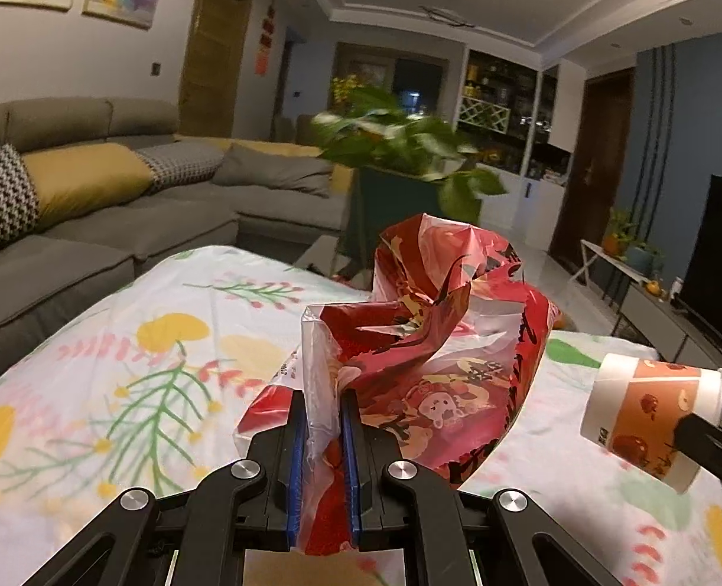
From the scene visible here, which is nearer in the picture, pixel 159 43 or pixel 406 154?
pixel 406 154

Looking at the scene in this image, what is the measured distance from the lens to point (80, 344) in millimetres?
227

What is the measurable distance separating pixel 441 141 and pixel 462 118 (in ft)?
15.089

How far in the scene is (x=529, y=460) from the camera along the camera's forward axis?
21.9 centimetres

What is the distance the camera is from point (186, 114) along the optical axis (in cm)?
231.6

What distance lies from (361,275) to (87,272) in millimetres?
634

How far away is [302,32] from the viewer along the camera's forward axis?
3.794m

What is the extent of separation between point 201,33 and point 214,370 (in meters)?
3.006

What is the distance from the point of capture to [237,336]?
11.26 inches

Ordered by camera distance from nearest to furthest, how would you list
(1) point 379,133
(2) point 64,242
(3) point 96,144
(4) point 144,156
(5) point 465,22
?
(1) point 379,133 < (2) point 64,242 < (3) point 96,144 < (4) point 144,156 < (5) point 465,22

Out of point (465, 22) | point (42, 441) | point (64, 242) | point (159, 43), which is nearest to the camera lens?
point (42, 441)

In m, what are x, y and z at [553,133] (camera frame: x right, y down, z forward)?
(2.339, -1.925, 3.576)

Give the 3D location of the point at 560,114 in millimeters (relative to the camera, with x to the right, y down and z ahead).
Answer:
(2422, -2144, 3443)

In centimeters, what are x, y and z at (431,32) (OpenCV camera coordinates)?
(99.6, -337.8, 370.9)

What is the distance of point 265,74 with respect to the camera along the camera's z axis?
11.031ft

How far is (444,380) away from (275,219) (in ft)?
4.572

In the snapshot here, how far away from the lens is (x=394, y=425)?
9.7cm

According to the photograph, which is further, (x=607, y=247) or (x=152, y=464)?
(x=607, y=247)

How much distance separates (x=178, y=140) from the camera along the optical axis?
197.5 cm

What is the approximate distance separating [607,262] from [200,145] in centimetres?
320.5

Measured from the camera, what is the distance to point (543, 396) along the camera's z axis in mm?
293

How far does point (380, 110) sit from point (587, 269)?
3.218 meters

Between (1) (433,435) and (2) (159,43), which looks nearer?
(1) (433,435)
